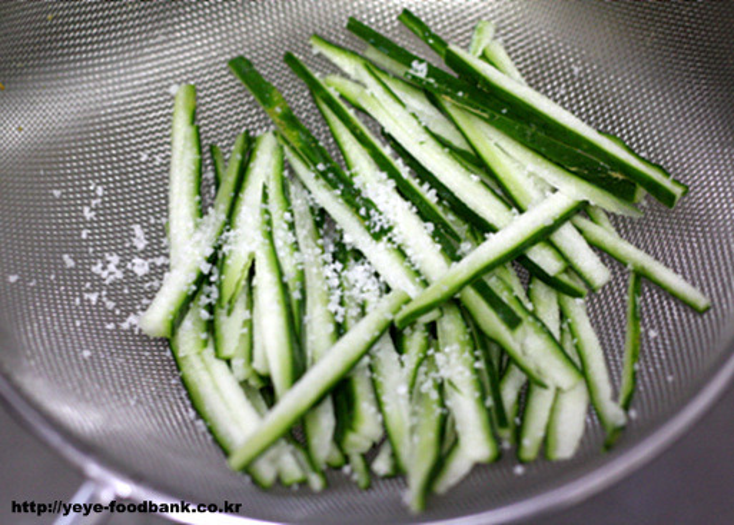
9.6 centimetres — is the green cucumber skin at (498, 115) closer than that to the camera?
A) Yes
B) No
B)
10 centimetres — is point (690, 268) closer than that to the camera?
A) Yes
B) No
B)
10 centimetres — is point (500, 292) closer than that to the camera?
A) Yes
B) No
B)
